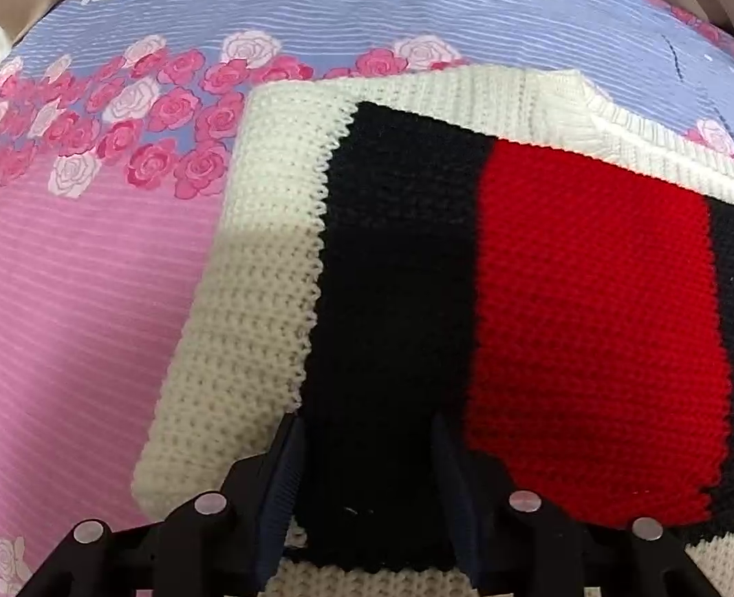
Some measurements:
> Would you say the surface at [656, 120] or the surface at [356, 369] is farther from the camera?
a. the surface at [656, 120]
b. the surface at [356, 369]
a
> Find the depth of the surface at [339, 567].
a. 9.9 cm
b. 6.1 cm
a
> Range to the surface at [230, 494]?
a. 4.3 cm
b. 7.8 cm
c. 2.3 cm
b
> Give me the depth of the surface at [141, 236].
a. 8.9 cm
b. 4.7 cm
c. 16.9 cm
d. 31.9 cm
c
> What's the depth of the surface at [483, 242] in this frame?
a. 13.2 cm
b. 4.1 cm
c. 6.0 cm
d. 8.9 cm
a
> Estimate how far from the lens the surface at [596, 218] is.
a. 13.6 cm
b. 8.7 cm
a
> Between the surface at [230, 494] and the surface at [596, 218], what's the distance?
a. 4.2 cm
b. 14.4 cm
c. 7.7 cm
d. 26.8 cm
b
